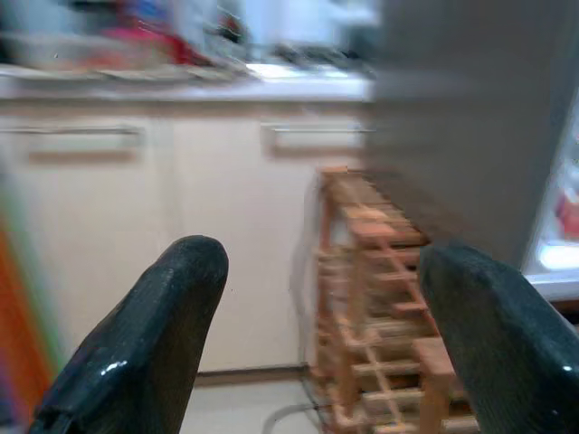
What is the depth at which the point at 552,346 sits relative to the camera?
57 millimetres

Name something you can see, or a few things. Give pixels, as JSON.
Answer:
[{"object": "rack", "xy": [361, 271]}]

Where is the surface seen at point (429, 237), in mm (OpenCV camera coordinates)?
(159, 24, 420)

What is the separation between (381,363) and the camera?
532 mm

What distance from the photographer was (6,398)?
2.664 feet

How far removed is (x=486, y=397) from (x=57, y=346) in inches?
39.26

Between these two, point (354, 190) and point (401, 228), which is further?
point (354, 190)

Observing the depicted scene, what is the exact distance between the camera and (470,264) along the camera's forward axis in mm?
79

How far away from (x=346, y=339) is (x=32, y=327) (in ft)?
2.337

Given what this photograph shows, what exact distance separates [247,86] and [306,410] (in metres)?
0.791

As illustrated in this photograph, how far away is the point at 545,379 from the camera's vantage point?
0.057 m

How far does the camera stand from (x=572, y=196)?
313 mm

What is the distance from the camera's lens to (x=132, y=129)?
0.634 meters

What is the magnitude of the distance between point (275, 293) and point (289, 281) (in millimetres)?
43

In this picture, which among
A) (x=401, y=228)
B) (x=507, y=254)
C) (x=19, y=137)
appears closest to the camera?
(x=507, y=254)

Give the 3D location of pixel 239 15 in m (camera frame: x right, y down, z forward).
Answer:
(-0.128, -0.491, 0.883)

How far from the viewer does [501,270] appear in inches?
2.95

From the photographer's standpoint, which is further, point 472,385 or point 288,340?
point 288,340
